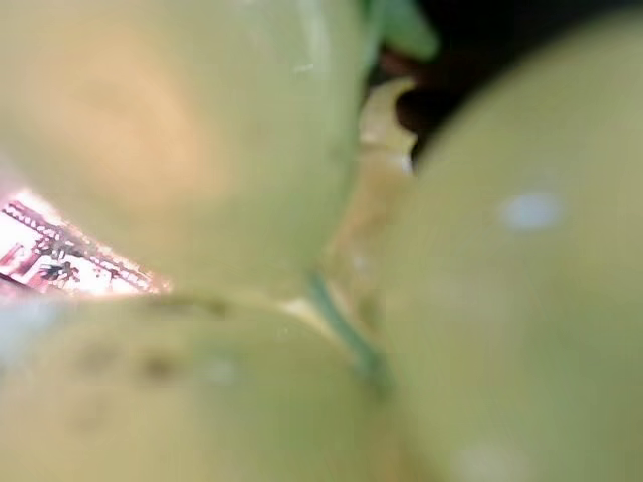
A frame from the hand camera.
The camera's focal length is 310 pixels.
Estimate the distance from the camera to the spot at (x=297, y=116). Give it in millimeters.
=> 59 mm
Assess if the spot at (x=284, y=308) is at a larger distance from the camera than the spot at (x=599, y=460). (Y/N)
=> Y
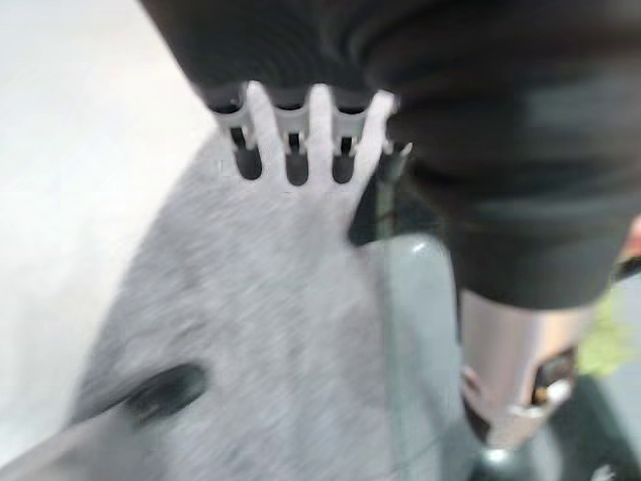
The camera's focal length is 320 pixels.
Estimate the distance from the camera to the spot at (x=195, y=329). Give it in millimeters.
=> 586 mm
